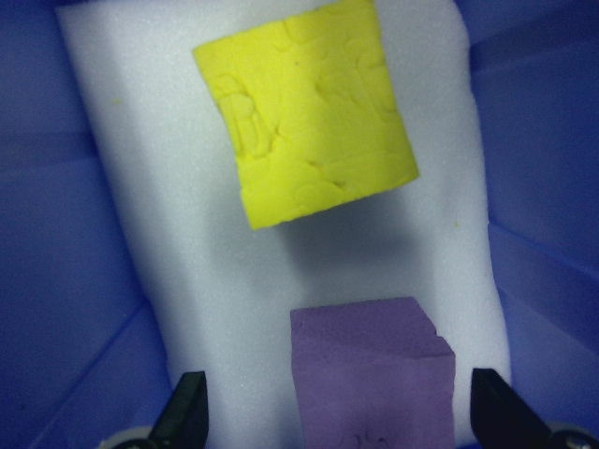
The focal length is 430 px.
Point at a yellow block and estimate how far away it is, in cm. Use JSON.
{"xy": [300, 86], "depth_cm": 14.2}
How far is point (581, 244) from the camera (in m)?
0.148
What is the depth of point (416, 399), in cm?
16.2
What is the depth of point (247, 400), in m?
0.228
